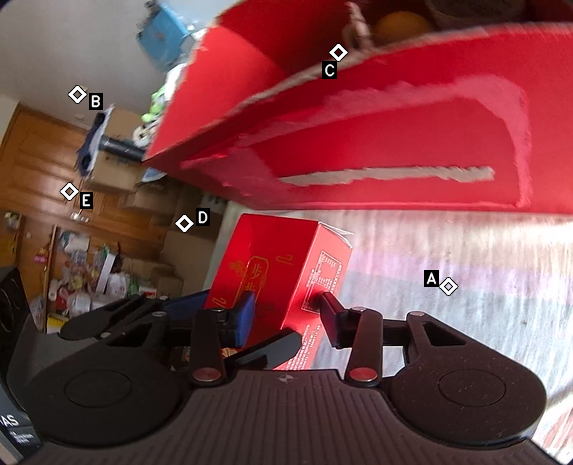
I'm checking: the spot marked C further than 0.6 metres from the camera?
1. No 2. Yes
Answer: 1
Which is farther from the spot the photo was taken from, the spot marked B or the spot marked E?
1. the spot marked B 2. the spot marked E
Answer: 2
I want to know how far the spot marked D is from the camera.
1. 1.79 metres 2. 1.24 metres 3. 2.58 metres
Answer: 2
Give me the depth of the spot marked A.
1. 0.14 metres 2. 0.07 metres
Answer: 1
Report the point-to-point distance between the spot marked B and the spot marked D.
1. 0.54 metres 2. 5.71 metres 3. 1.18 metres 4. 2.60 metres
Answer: 3
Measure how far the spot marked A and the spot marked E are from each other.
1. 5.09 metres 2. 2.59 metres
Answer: 2
